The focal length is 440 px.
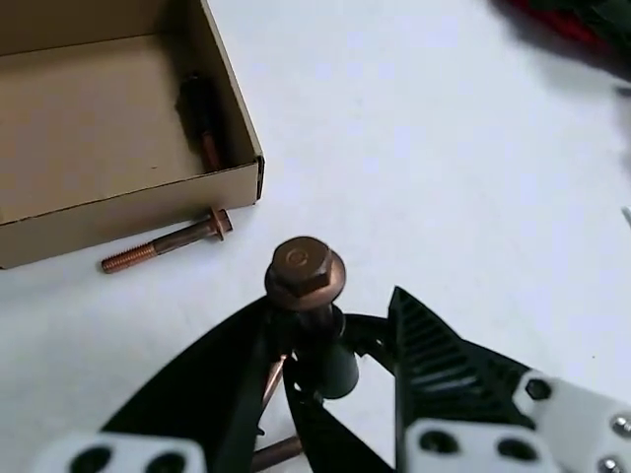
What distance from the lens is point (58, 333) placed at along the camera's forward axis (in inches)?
9.50

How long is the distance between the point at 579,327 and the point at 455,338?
23.2cm

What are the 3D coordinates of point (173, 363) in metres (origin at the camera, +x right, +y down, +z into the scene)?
(-0.032, 0.028, 0.099)

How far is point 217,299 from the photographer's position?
262 mm

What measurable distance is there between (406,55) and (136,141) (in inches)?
8.78

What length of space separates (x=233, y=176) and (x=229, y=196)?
0.071ft

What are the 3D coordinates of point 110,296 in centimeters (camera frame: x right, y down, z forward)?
(-11.7, 3.4, 25.3)

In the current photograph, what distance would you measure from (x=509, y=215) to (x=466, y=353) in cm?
24.2

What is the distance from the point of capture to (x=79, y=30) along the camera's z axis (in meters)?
0.297

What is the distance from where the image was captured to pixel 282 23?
14.18 inches

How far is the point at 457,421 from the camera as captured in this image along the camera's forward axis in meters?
0.082

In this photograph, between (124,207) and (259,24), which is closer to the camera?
(124,207)

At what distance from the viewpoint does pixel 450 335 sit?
11.0 cm

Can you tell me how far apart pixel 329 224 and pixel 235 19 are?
189 millimetres

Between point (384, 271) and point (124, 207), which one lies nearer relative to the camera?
point (124, 207)

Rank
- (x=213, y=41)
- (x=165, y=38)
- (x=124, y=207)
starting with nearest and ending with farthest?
(x=124, y=207) < (x=213, y=41) < (x=165, y=38)

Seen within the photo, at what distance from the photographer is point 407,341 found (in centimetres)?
10.8

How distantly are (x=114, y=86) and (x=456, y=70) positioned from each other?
0.867 ft

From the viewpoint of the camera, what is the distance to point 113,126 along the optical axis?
0.970 feet

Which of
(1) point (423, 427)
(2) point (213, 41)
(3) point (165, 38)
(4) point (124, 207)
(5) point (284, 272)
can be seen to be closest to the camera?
(1) point (423, 427)

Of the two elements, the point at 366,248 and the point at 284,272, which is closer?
the point at 284,272

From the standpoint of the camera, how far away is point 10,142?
0.280 meters

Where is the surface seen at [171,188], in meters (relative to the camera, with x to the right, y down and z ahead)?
(-0.075, -0.025, 0.230)
